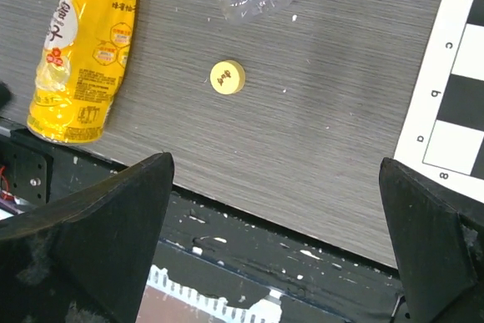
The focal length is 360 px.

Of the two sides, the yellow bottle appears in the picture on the left.
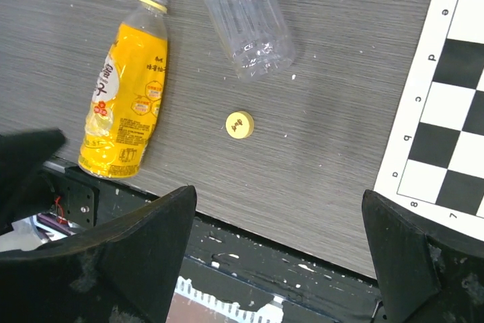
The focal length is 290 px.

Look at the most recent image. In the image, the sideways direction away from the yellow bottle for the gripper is right.
